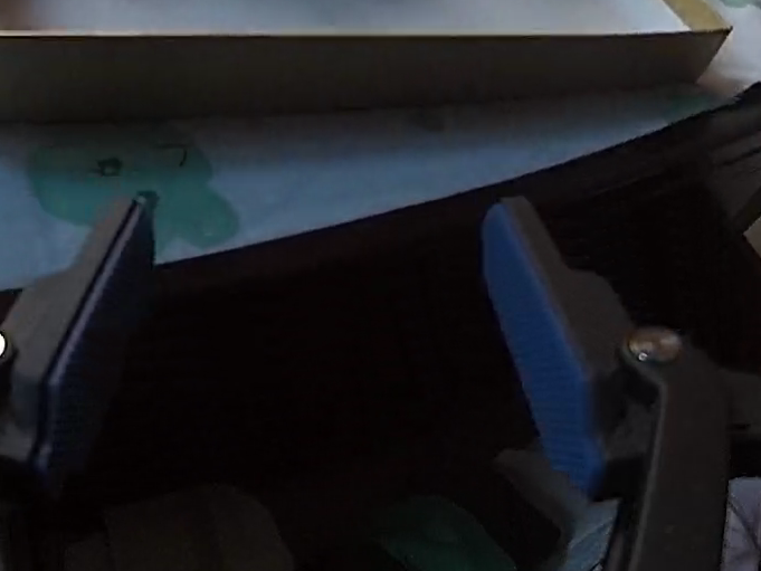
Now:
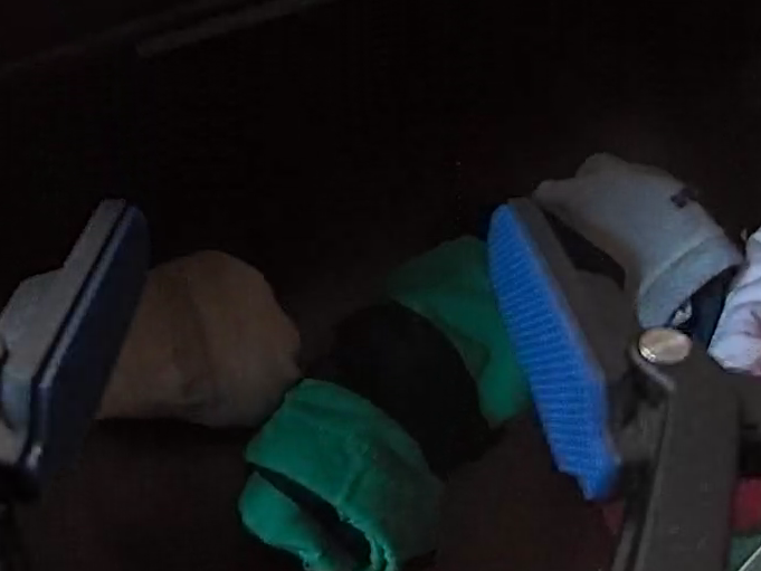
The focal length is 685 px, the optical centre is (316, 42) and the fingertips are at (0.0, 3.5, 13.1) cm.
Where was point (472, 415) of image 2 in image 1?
out of view
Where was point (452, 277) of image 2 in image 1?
[421, 526]
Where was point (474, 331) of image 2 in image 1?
out of view
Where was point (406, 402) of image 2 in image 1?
out of view
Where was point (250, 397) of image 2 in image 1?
out of view
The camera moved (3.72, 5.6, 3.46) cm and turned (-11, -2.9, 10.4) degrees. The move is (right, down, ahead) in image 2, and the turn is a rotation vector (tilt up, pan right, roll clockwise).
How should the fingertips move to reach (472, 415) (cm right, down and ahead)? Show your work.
In image 1: out of view, so can't triangulate
Depth by eye ≈ 17.5 cm
Right of the camera ≈ 4.5 cm
Down from the camera ≈ 10.9 cm
From the fingertips = (right, down, depth) − fingertips = (4.5, 10.9, 17.5) − (0.0, 3.5, 13.1) = (4.5, 7.4, 4.4) cm
Between the fingers? no
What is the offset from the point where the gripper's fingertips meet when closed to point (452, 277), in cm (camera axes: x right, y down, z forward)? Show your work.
In image 1: (421, 526)
Lens distortion: too large to triangulate
Depth by eye ≈ 19.9 cm
Right of the camera ≈ 4.2 cm
Down from the camera ≈ 7.2 cm
From the fingertips = (right, down, depth) − fingertips = (4.2, 7.2, 19.9) − (0.0, 3.5, 13.1) = (4.2, 3.7, 6.8) cm
Between the fingers? no
